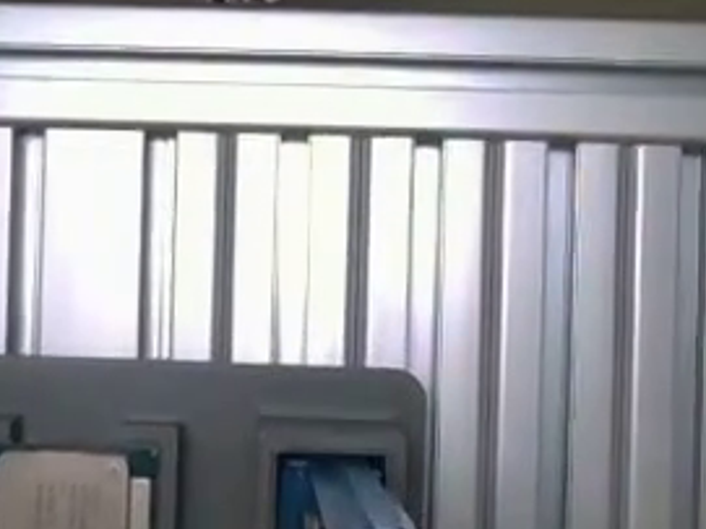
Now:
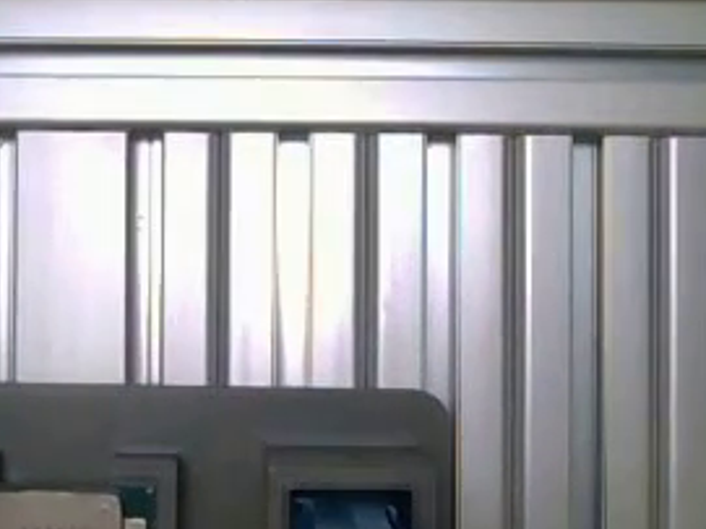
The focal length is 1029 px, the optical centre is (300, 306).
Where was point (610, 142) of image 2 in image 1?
[584, 148]
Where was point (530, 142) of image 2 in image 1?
[510, 147]
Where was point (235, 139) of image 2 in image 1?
[242, 140]
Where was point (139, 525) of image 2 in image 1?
[144, 484]
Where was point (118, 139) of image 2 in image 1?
[136, 137]
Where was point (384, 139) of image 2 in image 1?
[376, 142]
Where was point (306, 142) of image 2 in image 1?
[306, 143]
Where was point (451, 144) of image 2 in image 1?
[438, 148]
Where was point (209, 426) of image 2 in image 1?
[209, 397]
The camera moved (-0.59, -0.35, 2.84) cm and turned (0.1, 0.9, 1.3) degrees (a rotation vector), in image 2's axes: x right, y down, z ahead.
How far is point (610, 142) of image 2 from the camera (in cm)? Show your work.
In image 1: (584, 148)
Lens distortion: small
With the camera's turn undone = (584, 148) rotated by (-0.1, -0.9, -1.3) degrees = (563, 144)
Parallax in x = 563 - 610 = -47 px
Pixels from centre = 563 - 300 = 263 px
Depth = (focal length * move right - pixels from centre * move ahead) / parallax = (1029 * (-0.59) - 263 * 2.84) / (-47) = (-607.11 - 746.92) / (-47) = -1354.03 / (-47) = 28.8 cm
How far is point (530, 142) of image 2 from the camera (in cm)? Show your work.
In image 1: (510, 147)
Lens distortion: small
With the camera's turn undone = (510, 147) rotated by (-0.1, -0.9, -1.3) degrees = (490, 145)
Parallax in x = 490 - 530 = -40 px
Pixels from centre = 490 - 300 = 190 px
Depth = (focal length * move right - pixels from centre * move ahead) / parallax = (1029 * (-0.59) - 190 * 2.84) / (-40) = (-607.11 - 539.6) / (-40) = -1146.71 / (-40) = 28.7 cm
